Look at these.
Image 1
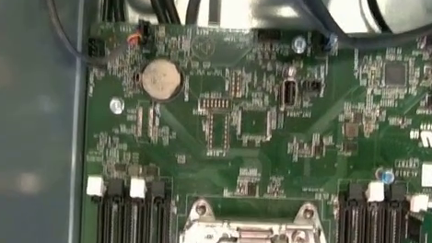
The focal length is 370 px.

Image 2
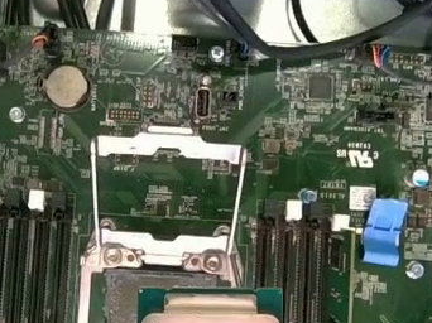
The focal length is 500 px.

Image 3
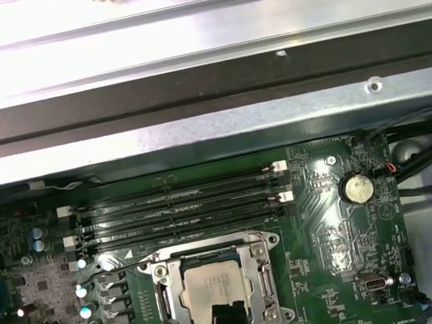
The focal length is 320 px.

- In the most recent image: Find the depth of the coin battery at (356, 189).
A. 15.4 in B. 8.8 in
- B
